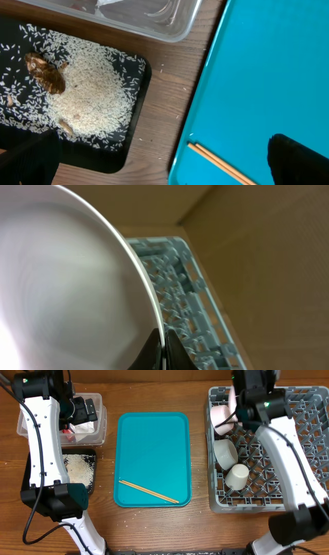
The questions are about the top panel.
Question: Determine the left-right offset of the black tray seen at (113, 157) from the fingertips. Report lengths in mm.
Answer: left 84 millimeters

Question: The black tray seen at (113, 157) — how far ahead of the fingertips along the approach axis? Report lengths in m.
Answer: 0.180 meters

